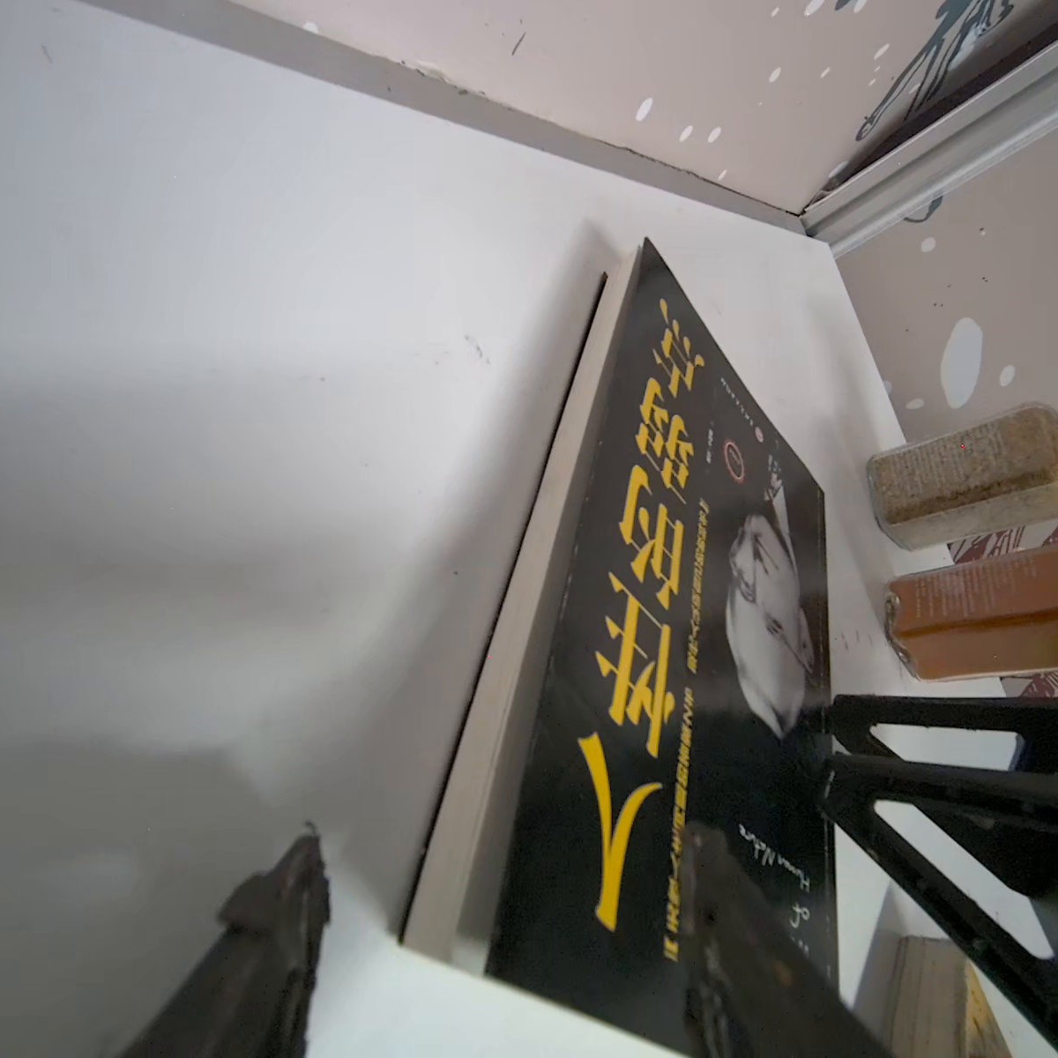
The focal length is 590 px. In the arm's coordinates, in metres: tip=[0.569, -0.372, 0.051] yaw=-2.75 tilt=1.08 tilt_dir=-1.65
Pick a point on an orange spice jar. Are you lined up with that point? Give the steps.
Orange spice jar: pixel (1048, 607)
Spot straight below the gripper: (444, 851)
Offset right in the picture ≈ 0.291 m
Offset up in the picture ≈ 0.086 m
Picture right, in the arm's axes = (cos(yaw), sin(yaw)) = (cos(-2.75), sin(-2.75)) = (-0.924, -0.382)
Picture up, in the arm's axes = (-sin(yaw), cos(yaw)) = (0.382, -0.924)
Move = offset right · picture right + offset up · picture up = 0.291 · (-0.924, -0.382) + 0.086 · (0.382, -0.924) = (-0.236, -0.191) m
Goal = tip + move = (0.569, -0.372) + (-0.236, -0.191) = (0.333, -0.563) m
Distance to move = √((-0.236)² + (-0.191)²) = 0.304 m
Lined up (within 0.02 m)? 0.304 ≥ 0.02, so no
